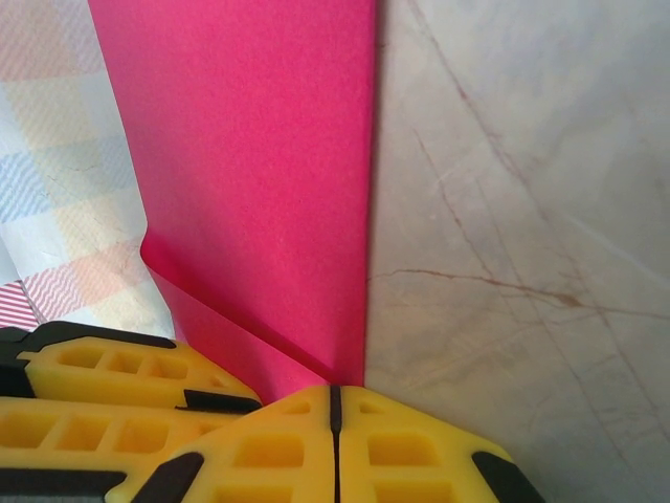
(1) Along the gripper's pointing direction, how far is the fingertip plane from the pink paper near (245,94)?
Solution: I'd say 0.5in.
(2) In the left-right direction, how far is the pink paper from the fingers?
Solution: Approximately 0.7in to the left.
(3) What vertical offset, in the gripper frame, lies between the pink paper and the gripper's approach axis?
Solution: It's 2.6in up.
